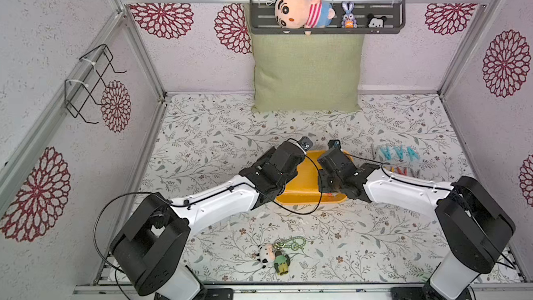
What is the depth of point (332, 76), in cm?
103.6
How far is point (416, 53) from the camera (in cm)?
116.8
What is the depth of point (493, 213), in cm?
48.5
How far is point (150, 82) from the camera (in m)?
1.199
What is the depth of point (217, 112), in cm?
117.6
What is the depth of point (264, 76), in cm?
107.6
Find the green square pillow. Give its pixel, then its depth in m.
(295, 72), 1.031 m
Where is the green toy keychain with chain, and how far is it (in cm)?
(282, 261), 80.8 cm
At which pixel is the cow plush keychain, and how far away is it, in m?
(265, 255), 0.815 m
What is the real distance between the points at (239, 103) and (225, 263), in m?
0.607
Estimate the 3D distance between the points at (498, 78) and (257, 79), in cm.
81.8
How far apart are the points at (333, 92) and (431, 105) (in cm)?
44.0
